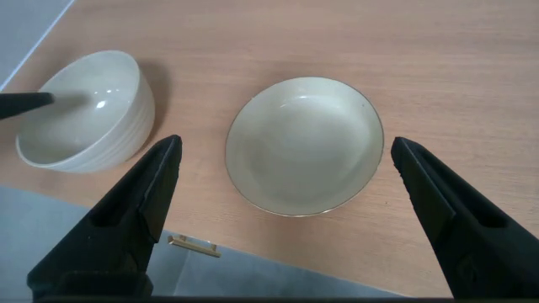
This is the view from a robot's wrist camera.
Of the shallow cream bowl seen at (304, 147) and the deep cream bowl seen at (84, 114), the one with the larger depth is the deep cream bowl.
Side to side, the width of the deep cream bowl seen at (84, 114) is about 14.2 cm.
